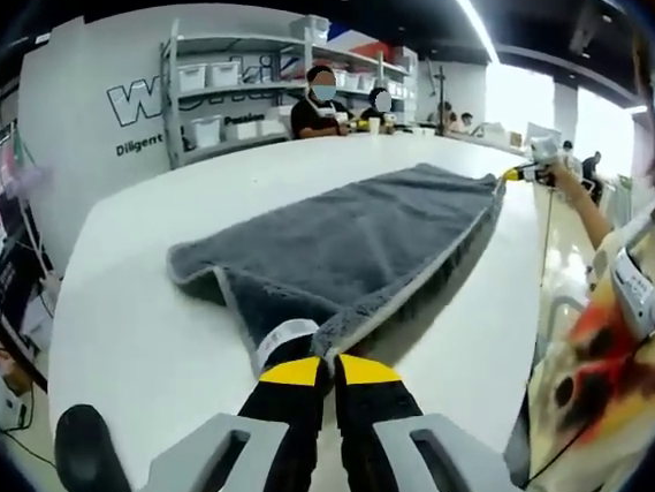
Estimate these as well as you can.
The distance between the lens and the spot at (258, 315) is 18.4 centimeters.
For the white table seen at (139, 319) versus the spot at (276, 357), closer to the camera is the spot at (276, 357).
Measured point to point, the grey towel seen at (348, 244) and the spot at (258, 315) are 13.6 centimeters apart.
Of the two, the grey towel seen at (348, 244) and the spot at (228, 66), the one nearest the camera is the grey towel seen at (348, 244).
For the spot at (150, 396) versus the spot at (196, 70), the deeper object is the spot at (196, 70).
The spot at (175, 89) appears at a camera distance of 137.7 centimeters.
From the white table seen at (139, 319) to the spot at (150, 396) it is 9.5 centimeters.
